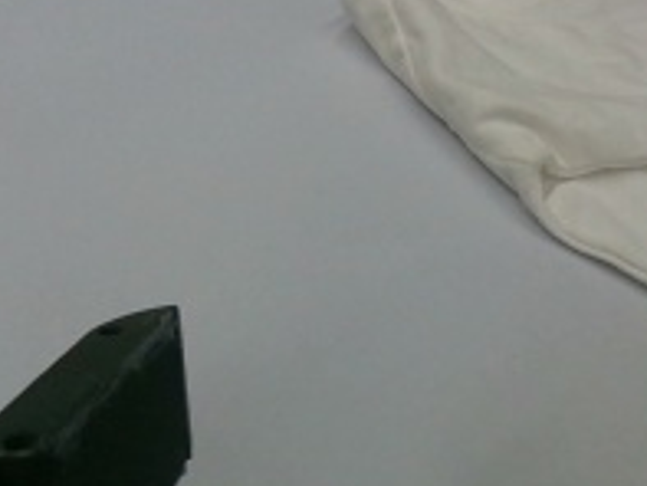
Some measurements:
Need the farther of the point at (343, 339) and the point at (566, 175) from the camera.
The point at (566, 175).
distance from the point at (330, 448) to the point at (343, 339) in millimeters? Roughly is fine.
Around 36mm.
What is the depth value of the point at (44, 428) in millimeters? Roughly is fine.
Around 69mm.
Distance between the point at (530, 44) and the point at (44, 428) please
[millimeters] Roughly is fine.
Around 293mm.
